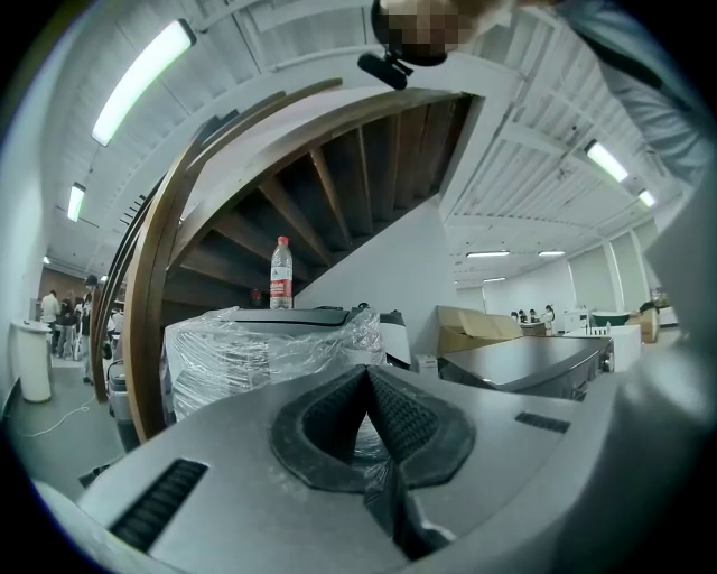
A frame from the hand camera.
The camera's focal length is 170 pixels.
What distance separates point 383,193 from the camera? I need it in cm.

Close to 130.0 centimetres.

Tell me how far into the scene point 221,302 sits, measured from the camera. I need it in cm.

103.0 centimetres, roughly.

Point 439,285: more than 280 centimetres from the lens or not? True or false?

false

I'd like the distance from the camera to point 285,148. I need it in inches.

The camera is 22.1 inches from point 285,148.

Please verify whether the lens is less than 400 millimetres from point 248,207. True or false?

false

